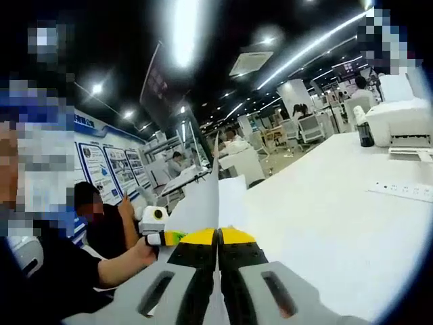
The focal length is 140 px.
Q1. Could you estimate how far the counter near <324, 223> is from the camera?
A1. Approximately 0.22 metres.

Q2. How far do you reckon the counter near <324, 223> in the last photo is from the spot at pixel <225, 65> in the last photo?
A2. Approximately 3.51 metres.

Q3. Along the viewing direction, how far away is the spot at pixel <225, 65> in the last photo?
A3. Approximately 2.75 metres.

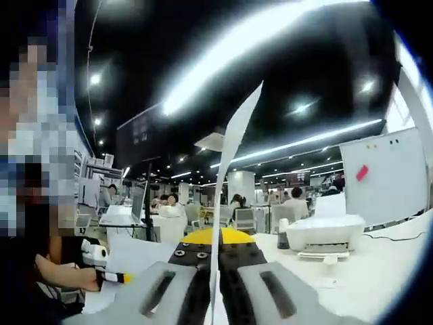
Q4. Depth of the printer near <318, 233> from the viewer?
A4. Approximately 0.49 metres.

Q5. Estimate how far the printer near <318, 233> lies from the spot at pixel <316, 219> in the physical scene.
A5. Approximately 0.24 metres.

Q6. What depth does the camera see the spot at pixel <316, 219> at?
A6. Approximately 0.68 metres.

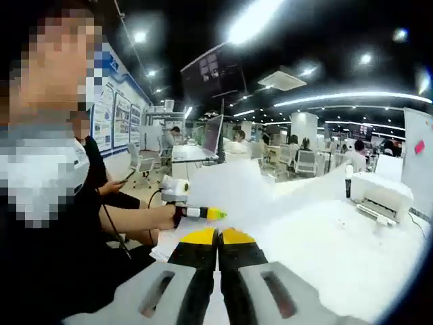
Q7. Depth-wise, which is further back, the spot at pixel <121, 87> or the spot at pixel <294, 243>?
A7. The spot at pixel <121, 87>.

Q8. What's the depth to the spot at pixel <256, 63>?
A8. Approximately 2.44 metres.

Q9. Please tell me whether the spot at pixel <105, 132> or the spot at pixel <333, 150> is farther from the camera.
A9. The spot at pixel <333, 150>.

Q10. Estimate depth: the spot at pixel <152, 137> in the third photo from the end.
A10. Approximately 4.97 metres.

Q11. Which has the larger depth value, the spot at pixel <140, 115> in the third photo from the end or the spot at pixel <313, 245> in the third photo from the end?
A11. The spot at pixel <140, 115> in the third photo from the end.

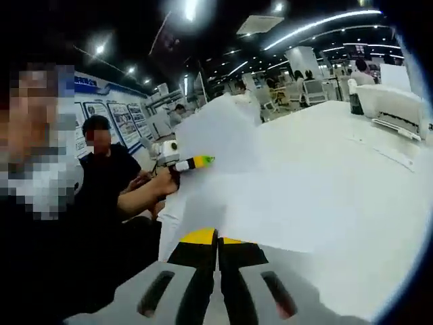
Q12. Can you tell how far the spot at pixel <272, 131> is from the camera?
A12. Approximately 0.57 metres.

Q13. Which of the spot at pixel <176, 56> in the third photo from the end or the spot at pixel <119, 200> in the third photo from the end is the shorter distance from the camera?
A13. The spot at pixel <176, 56> in the third photo from the end.

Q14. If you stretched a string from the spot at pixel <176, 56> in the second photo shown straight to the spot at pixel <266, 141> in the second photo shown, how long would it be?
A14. Approximately 3.27 metres.

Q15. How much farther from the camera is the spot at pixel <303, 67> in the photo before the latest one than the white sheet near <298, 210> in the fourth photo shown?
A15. 1.92 metres.

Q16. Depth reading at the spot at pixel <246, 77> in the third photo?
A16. Approximately 3.17 metres.

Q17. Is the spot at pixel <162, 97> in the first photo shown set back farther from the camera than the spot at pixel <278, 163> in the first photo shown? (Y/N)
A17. N.

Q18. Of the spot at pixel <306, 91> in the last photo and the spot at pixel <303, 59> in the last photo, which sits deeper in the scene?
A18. The spot at pixel <303, 59> in the last photo.

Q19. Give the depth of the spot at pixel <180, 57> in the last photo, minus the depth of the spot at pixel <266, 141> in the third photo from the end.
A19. -3.25 metres.

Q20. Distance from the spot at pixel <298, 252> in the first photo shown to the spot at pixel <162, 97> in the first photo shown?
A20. Approximately 0.93 metres.

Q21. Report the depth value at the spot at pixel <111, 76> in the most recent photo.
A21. Approximately 2.11 metres.

